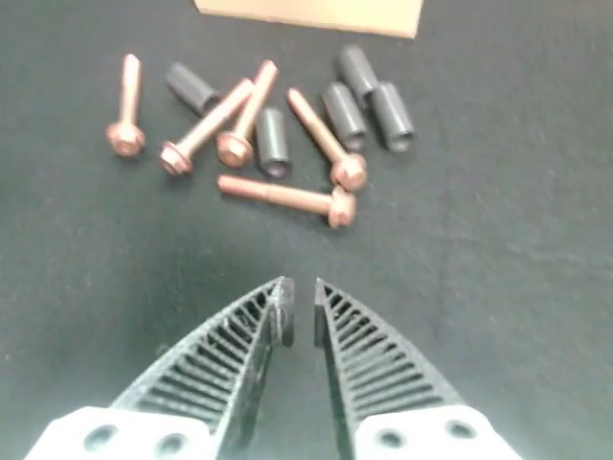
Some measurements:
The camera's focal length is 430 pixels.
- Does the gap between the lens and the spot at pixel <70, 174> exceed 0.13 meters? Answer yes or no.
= Yes.
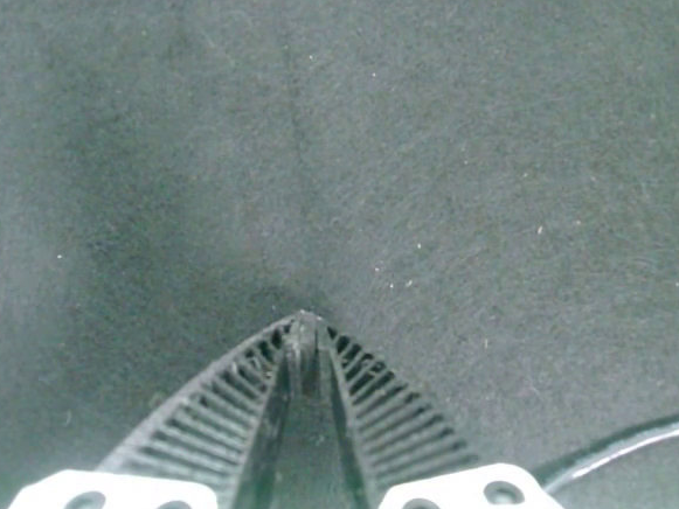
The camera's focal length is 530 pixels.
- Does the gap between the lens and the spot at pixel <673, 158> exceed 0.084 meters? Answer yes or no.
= Yes.
